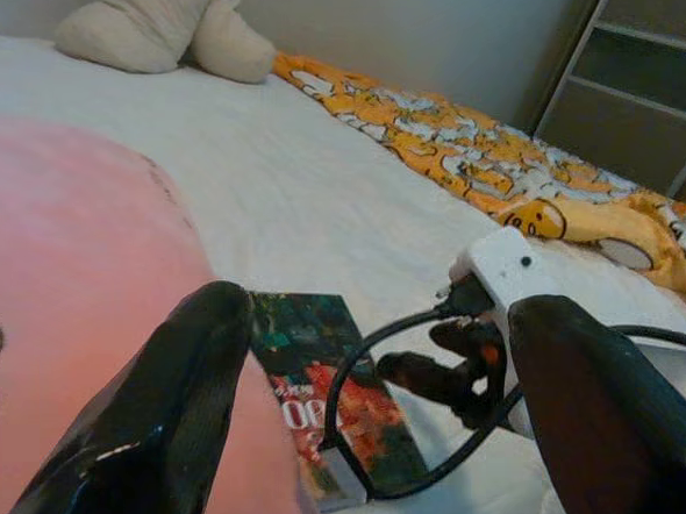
Query: in the picture how much farther away point (185,52) is than point (318,277)
A) 371 millimetres
B) 589 millimetres
Result: B) 589 millimetres
Query: Checking: how far is point (312,228) from my camera right now?
A) 305 millimetres
B) 612 millimetres
C) 2461 millimetres
D) 1228 millimetres
Result: B) 612 millimetres
Query: Depth to point (369,479), please.
A) 636 millimetres
B) 302 millimetres
Result: B) 302 millimetres
